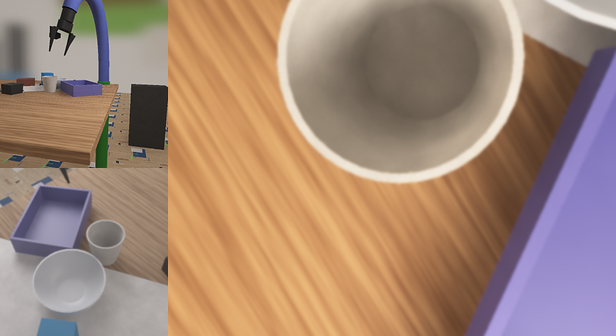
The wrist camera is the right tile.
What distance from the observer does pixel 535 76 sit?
0.268m

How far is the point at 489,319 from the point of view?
0.241 meters

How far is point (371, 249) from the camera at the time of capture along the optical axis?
0.965ft

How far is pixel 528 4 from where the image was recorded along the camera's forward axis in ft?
0.861

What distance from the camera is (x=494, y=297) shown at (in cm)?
24.9

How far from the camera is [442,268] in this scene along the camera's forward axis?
0.290 meters

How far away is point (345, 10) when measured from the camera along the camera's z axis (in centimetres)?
23.2

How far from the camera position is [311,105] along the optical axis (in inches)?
8.46
